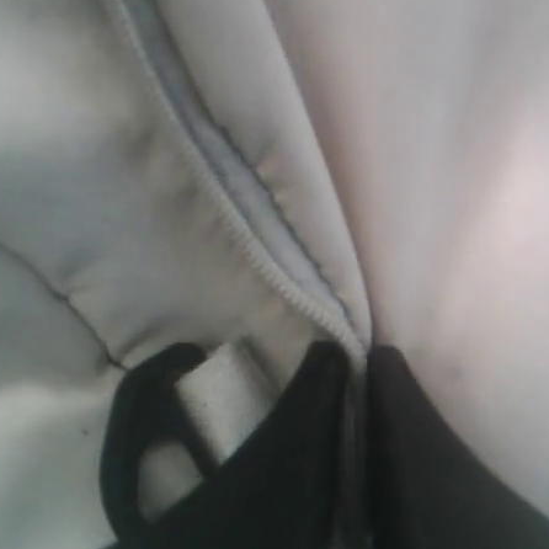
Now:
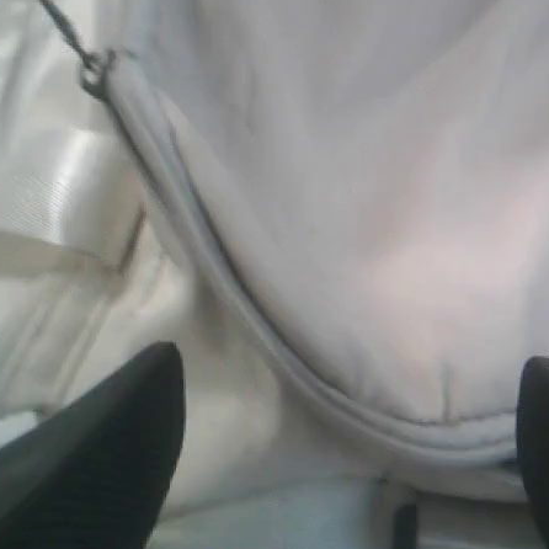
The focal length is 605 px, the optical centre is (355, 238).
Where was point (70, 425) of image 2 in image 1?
on the gripper
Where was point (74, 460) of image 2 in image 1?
on the gripper
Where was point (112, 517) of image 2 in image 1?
on the gripper
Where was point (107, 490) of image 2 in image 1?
on the gripper
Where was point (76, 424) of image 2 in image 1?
on the gripper
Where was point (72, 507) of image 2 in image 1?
on the gripper
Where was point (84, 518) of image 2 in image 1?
on the gripper
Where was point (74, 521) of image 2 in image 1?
on the gripper
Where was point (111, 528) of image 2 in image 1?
on the gripper
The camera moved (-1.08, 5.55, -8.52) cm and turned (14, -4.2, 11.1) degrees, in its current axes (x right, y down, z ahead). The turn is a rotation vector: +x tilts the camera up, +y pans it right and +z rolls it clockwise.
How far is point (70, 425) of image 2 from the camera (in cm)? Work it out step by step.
In image 1: it moves with the camera, so can't triangulate
Depth ≈ 8.4 cm
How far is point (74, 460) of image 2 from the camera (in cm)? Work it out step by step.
In image 1: it moves with the camera, so can't triangulate
Depth ≈ 7.5 cm
